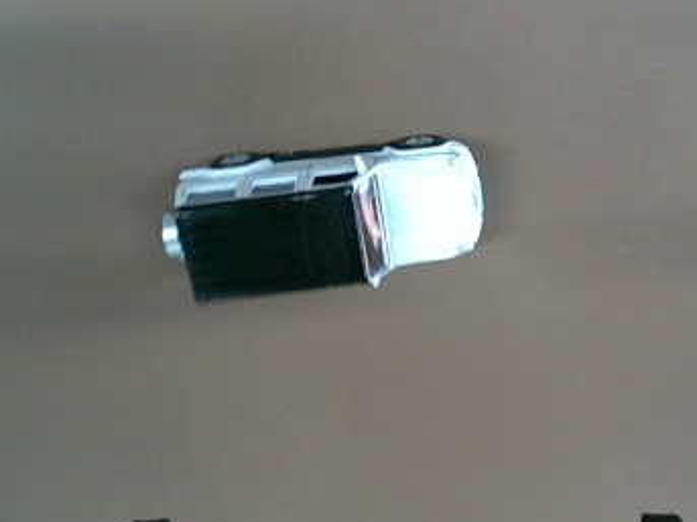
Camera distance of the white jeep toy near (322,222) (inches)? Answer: 12.5in
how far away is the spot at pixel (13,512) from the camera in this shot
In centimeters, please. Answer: 43.5cm
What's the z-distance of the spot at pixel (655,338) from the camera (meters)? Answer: 0.376m
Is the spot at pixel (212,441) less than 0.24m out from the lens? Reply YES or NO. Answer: NO
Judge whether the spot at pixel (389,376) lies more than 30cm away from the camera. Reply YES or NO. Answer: YES
